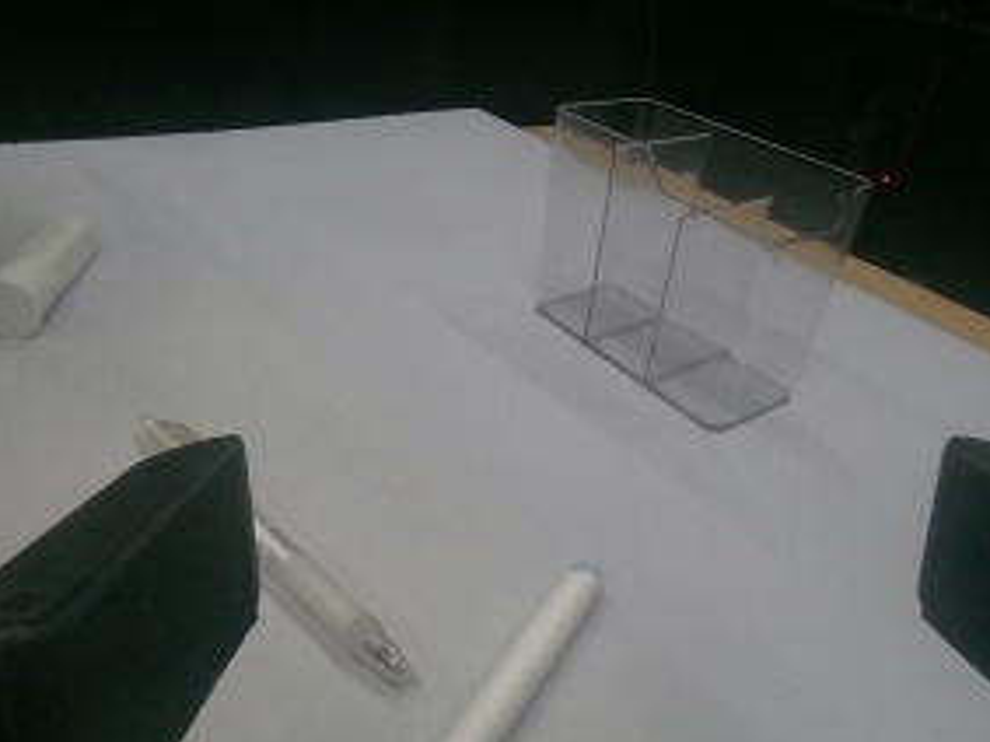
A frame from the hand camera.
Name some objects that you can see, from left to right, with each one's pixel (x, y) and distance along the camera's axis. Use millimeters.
- clear ballpoint pen: [355, 628], 219 mm
- clear plastic pen holder: [690, 253], 302 mm

